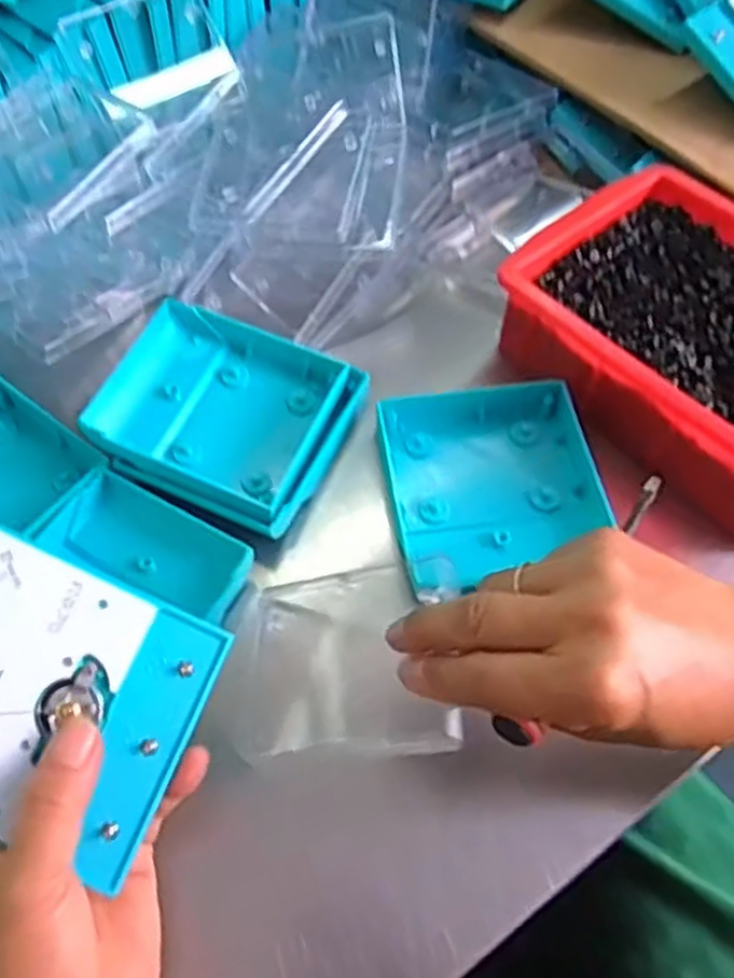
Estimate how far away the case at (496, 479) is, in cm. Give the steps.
Edges: (390, 508), (589, 447)
Physical span ≈ 11.0 cm
Apparent span = √((589 - 390)² + (508 - 447)²) = 208 px
Focal length ≈ 780 px
Distance = focal length × physical span / apparent span = 780 × 11.0 / 208 = 41.2 cm
